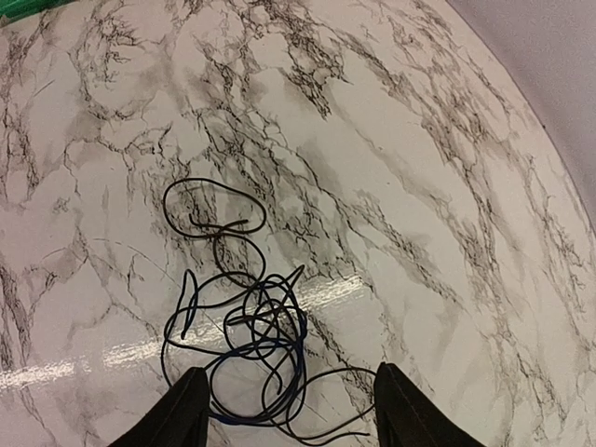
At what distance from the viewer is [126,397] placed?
17.7cm

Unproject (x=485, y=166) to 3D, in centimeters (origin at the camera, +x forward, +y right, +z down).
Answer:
(28.6, 20.1, -5.7)

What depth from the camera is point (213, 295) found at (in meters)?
0.210

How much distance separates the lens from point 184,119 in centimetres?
25.3

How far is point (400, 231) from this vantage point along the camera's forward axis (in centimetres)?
24.7

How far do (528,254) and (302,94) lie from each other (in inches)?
10.75

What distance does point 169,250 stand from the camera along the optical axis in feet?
0.709

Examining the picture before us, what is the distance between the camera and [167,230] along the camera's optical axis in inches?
8.69

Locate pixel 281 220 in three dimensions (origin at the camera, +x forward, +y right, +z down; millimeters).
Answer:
(235, -6, -1)

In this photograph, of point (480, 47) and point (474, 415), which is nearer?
point (474, 415)

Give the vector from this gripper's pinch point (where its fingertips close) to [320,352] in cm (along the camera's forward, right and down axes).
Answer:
(11.4, 2.0, 3.8)

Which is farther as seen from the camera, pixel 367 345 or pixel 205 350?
pixel 367 345

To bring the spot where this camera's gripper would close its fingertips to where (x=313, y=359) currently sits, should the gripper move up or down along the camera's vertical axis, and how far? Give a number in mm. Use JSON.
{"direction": "down", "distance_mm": 43}

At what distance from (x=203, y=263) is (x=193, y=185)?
6.0 centimetres

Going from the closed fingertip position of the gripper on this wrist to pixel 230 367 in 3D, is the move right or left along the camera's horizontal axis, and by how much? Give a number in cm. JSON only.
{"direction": "left", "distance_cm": 4.1}

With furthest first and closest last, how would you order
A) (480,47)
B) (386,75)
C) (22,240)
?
(480,47), (386,75), (22,240)

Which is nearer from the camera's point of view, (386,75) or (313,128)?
(313,128)

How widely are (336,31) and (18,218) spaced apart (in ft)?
1.223

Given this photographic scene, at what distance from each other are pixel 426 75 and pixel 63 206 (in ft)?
1.262

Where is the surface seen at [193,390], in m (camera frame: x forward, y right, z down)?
(0.079, -0.027, 0.048)

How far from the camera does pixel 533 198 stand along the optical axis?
0.286 metres

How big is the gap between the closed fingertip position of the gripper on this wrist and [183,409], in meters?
0.037

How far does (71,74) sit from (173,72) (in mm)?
118

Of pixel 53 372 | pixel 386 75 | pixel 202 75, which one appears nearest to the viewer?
pixel 53 372

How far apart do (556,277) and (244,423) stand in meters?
0.331

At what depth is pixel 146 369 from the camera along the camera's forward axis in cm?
18.6

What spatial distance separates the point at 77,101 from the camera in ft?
0.808
